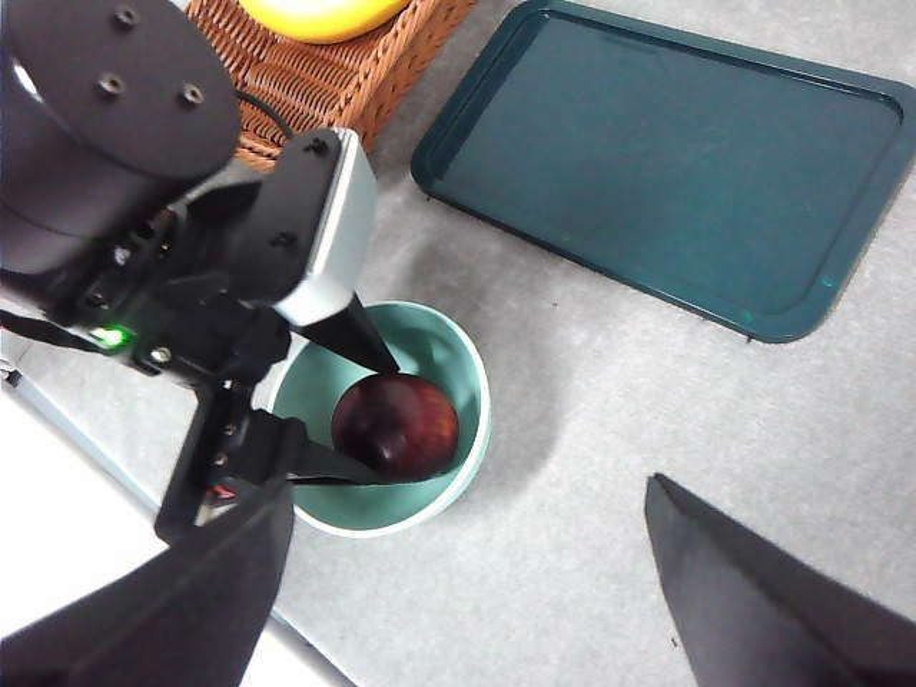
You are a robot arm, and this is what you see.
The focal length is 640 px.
1. Toward the teal bowl at pixel (431, 347), how far does the dark green tray at pixel (717, 175) need to go in each camera direction: left/right, up/down, forward/back? (in centimetres)
16.1 centimetres to the left, 9.7 centimetres down, 1.4 centimetres back
2. Keeping the dark green tray at pixel (717, 175) where it is, which way must the dark maroon plum be moved to reach it, right or left?
right
3. Judging by the image, which way, down or up, should the dark maroon plum go to reach the dark green tray at pixel (717, 175)?
up
